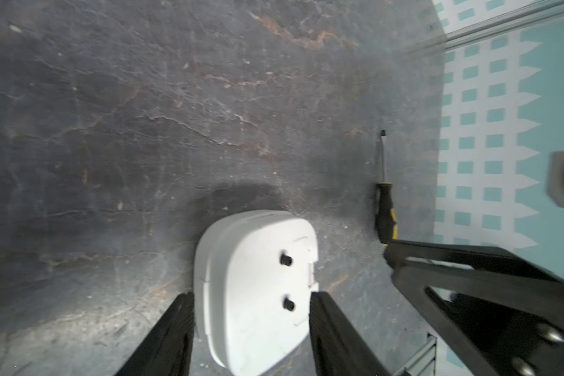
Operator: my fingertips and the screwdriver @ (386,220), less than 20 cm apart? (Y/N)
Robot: N
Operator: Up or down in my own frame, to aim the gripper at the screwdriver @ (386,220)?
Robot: down
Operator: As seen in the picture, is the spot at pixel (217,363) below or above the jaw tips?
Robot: below
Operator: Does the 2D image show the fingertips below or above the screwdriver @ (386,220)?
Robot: below
